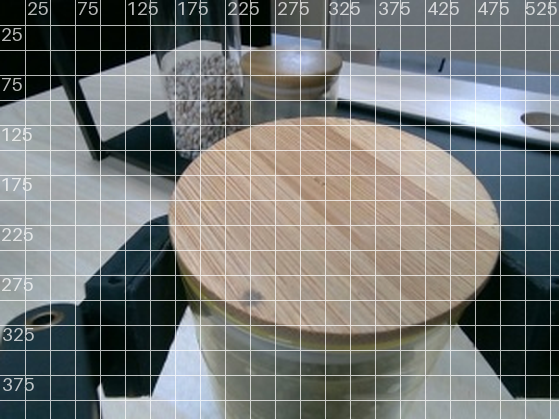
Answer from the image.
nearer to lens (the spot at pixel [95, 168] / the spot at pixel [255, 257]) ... The spot at pixel [255, 257]
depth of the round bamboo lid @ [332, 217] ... 8 centimetres
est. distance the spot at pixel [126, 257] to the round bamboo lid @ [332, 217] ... 4 centimetres
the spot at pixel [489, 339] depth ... 8 centimetres
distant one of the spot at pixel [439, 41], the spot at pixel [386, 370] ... The spot at pixel [439, 41]
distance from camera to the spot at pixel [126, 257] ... 8 centimetres
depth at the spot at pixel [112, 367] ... 7 centimetres
